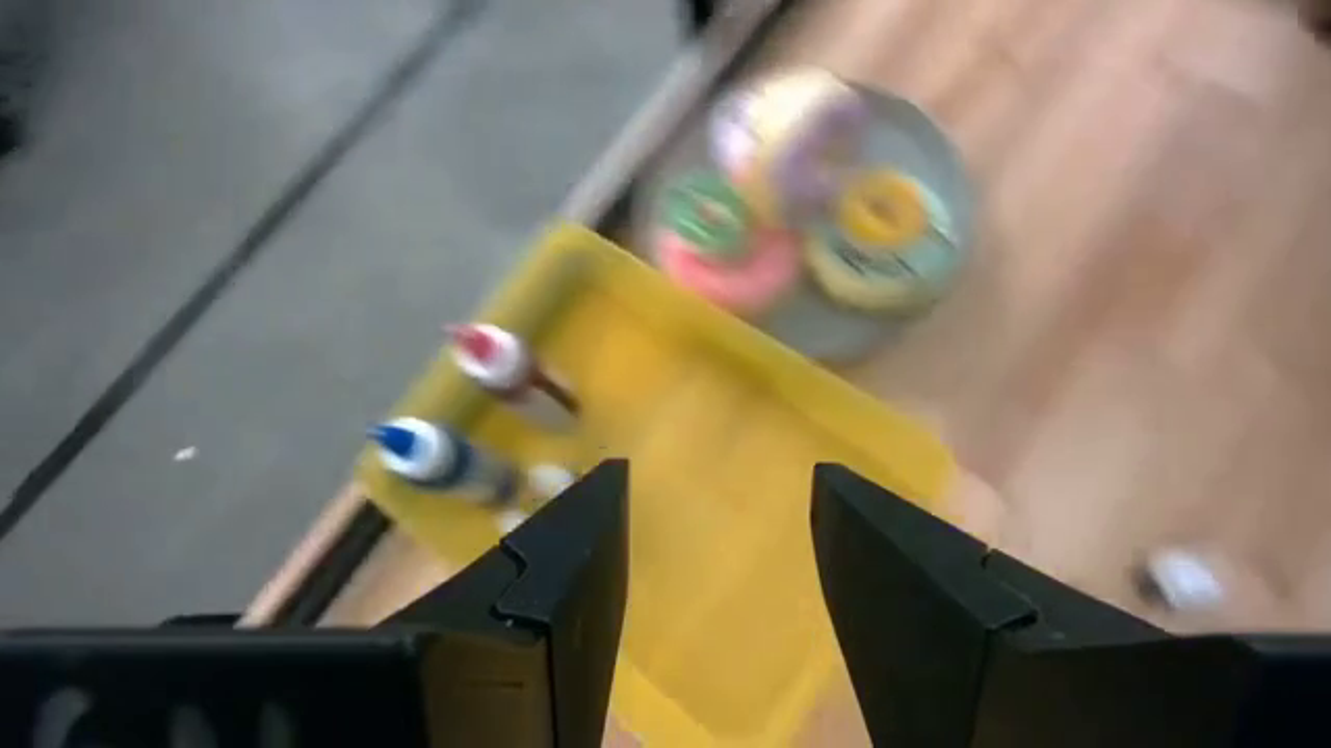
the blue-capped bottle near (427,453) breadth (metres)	0.028
